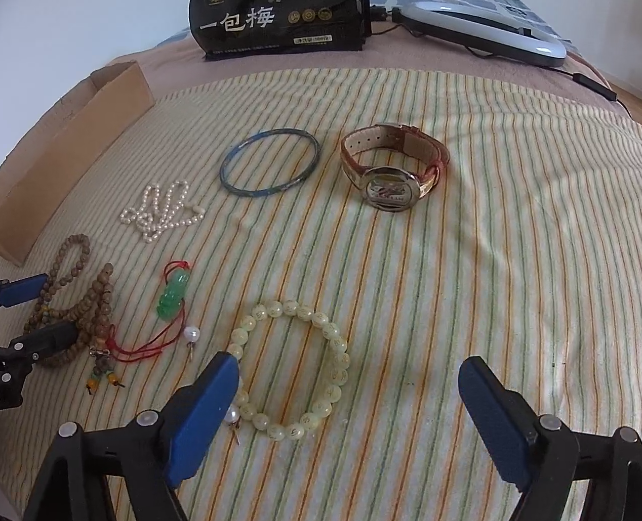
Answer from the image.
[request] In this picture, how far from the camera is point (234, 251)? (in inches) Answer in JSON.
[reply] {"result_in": 6.6}
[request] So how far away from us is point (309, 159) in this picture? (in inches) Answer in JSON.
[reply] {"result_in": 7.7}
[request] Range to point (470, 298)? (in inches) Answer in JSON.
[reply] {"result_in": 5.3}
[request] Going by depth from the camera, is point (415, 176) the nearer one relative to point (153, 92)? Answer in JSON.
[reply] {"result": true}
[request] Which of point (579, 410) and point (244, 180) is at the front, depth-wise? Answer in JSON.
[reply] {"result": "point (579, 410)"}
